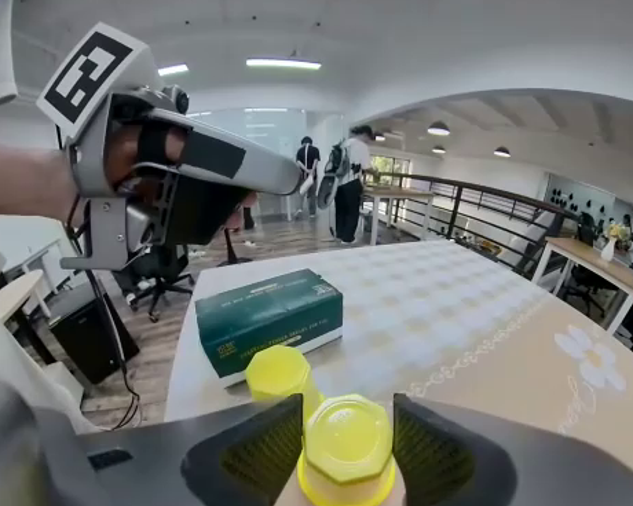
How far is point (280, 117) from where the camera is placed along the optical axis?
3.954 m

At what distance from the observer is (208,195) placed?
154 mm

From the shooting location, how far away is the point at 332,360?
8.91 inches

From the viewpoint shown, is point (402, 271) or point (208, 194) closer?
point (208, 194)

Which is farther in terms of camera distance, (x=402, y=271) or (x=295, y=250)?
(x=295, y=250)

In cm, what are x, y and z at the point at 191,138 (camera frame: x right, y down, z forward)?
(-7.2, -6.7, 11.0)

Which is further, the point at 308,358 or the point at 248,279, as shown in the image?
the point at 248,279

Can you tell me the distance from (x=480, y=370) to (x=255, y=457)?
0.890ft

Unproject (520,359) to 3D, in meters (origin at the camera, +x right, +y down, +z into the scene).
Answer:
(0.288, 0.139, 0.182)

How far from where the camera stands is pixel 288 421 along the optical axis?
0.085 m

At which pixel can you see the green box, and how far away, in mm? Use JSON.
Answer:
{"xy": [270, 321], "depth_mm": 195}

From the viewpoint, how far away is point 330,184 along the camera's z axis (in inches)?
97.98

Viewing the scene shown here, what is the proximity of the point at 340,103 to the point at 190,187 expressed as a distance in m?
5.106

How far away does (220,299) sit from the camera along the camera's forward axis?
227mm

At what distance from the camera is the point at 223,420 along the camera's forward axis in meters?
0.062

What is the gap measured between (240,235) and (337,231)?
1649 mm

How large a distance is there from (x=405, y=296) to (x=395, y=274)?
3.59 inches

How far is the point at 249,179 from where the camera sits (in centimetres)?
13.2
